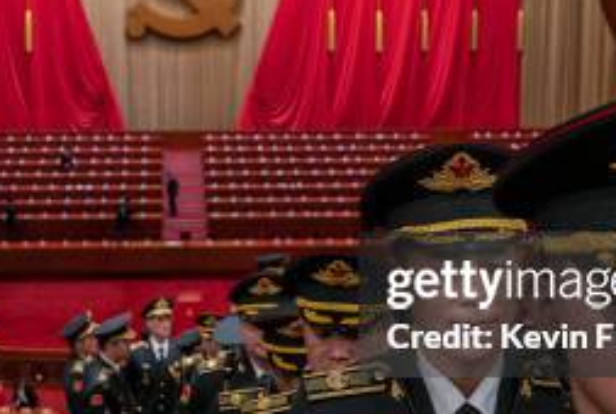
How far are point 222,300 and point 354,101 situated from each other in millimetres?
8174

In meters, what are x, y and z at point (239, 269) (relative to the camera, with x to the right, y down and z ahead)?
(-0.76, 0.68, 13.91)

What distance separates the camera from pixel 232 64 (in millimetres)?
20863

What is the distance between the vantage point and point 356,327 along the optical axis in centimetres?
318

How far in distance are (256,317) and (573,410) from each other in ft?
8.50

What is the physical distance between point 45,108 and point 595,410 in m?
19.3

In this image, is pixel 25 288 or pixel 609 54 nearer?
pixel 25 288

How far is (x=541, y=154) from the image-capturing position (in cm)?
145

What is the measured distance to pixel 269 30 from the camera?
2062cm

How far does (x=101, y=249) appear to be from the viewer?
45.2 feet

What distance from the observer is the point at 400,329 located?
232 cm

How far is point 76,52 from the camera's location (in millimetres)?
20247

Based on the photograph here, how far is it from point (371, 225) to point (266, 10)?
18.6m

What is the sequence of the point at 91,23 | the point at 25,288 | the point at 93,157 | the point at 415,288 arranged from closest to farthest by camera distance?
the point at 415,288 < the point at 25,288 < the point at 93,157 < the point at 91,23

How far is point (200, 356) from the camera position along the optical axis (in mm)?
6153

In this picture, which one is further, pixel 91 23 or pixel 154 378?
pixel 91 23

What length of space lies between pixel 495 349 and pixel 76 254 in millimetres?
11890

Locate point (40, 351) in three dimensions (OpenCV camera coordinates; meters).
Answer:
(-2.27, 1.22, 10.59)

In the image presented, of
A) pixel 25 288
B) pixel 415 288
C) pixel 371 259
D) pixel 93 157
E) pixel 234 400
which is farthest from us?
pixel 93 157

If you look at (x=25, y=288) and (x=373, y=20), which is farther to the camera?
(x=373, y=20)

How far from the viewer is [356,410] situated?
7.83ft

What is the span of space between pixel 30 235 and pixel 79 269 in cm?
82

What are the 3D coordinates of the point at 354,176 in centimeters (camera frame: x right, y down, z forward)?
(59, -40, 1630)
